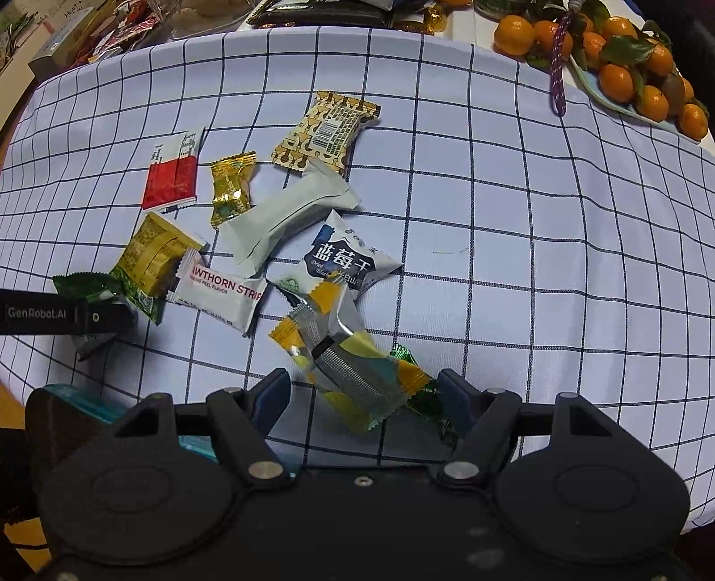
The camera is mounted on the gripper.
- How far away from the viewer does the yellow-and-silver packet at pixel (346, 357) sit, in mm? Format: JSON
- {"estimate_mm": 151}
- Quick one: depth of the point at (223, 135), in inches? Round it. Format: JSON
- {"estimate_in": 8}
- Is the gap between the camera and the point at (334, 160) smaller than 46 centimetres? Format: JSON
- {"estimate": true}
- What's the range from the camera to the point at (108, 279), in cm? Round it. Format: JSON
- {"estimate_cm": 16}
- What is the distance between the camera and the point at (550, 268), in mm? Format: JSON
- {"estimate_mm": 180}
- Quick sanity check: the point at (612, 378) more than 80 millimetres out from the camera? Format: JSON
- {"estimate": true}
